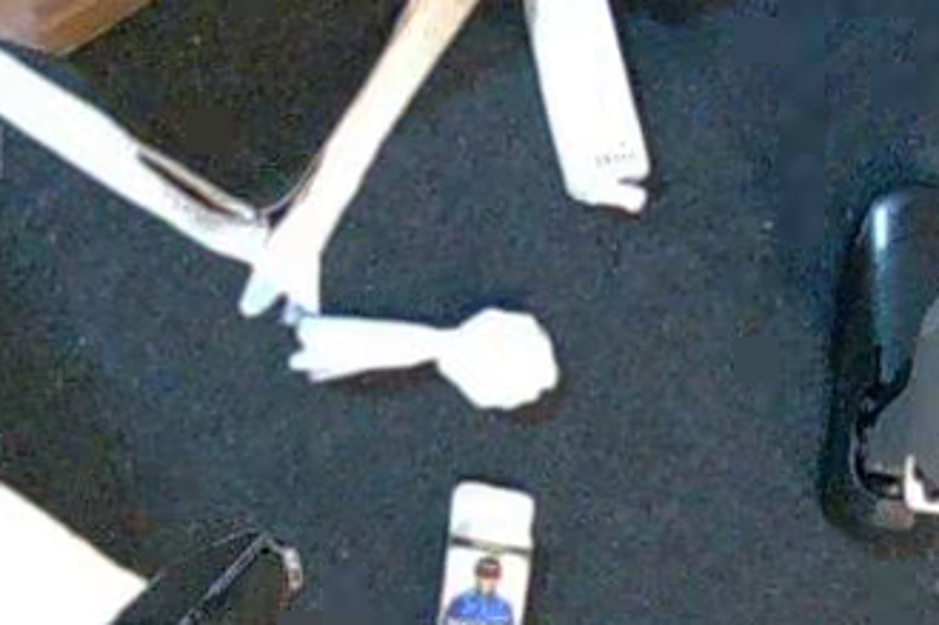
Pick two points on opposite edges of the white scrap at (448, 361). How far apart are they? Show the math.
Actual size: about 14.4 cm
Opposite edges: (292, 361), (555, 361)
Size in the image = 555 - 292 = 263 px
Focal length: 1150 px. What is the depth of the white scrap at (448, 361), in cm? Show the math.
Depth = focal length * actual size / size in the image = 1150 * 14.4 / 263 = 63.0 cm
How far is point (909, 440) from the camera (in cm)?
50.7
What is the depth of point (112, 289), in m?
0.63
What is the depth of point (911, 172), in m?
0.62
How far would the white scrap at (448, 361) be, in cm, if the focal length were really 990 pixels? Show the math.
Depth = focal length * actual size / size in the image = 990 * 14.4 / 263 = 54.2 cm
